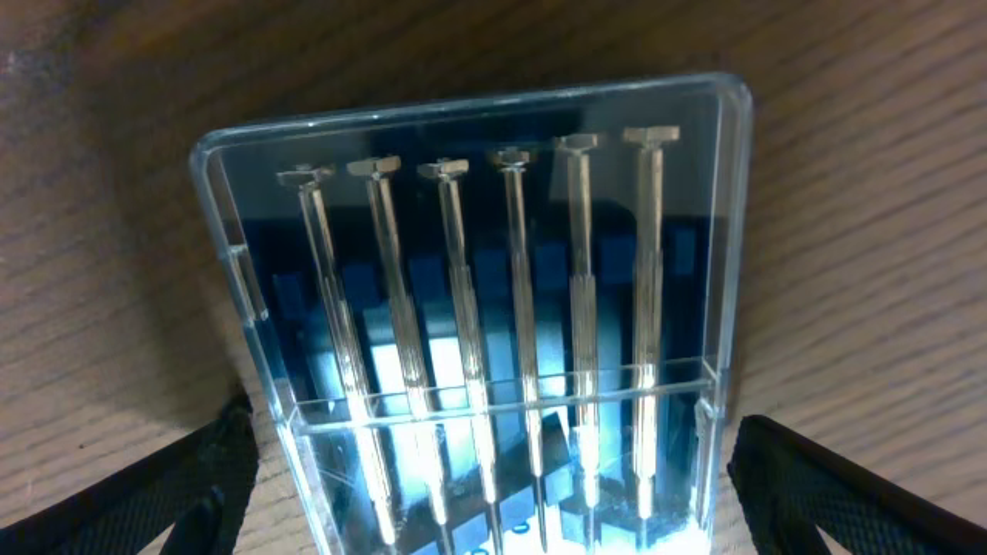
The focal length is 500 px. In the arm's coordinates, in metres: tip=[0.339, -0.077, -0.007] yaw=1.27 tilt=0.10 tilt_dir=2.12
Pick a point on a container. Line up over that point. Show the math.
Container: at (478, 245)
Going straight down, the gripper lands at: (487, 458)
Error right in the image ≈ -0.001 m
Error up in the image ≈ 0.041 m
Image right, in the arm's axes = (cos(yaw), sin(yaw)) = (cos(1.27), sin(1.27)) = (0.296, 0.955)
Image up, in the arm's axes = (-sin(yaw), cos(yaw)) = (-0.955, 0.296)
Move = error right × image right + error up × image up = -0.001 × (0.296, 0.955) + 0.041 × (-0.955, 0.296) = (-0.039, 0.011) m
Target = tip + move = (0.339, -0.077) + (-0.039, 0.011) = (0.300, -0.066) m
Distance to move = √((-0.039)² + 0.011²) = 0.041 m
Lined up already (within 0.02 m)? 0.041 ≥ 0.02, so no
